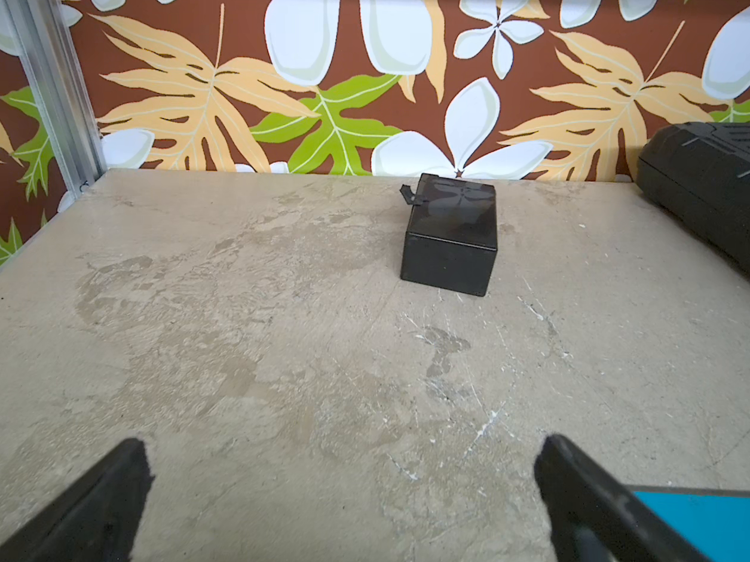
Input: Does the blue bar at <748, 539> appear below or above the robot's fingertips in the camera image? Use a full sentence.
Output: The blue bar at <748, 539> appears below the robot's fingertips in the camera image.
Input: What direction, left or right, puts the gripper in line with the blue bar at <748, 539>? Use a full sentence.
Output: To grasp the blue bar at <748, 539>, the jaws have to slide right.
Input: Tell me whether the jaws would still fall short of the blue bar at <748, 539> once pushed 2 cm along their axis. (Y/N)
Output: Y.
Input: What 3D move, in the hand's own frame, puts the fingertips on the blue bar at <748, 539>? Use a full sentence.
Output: It's 17.8 cm right, 10.7 cm down and 3.9 cm forward in the gripper's frame.
